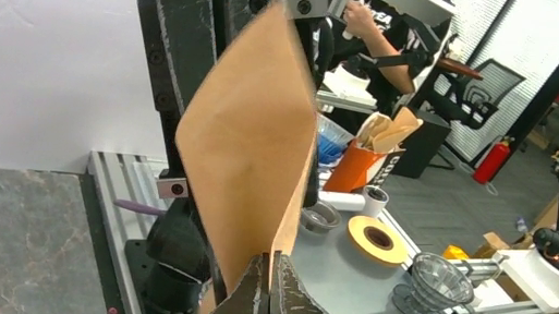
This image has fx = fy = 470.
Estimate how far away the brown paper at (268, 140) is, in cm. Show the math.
Real size ≈ 4.0 cm
Opposite edges: (184, 169), (316, 125)
Apparent size = √((316 − 184)² + (169 − 125)²) = 139 px
Depth = focal length × real size / apparent size = 470 × 4.0 / 139 = 13.5 cm
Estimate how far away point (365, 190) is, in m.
0.91
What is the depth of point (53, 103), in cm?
66.6
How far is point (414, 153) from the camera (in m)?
3.19
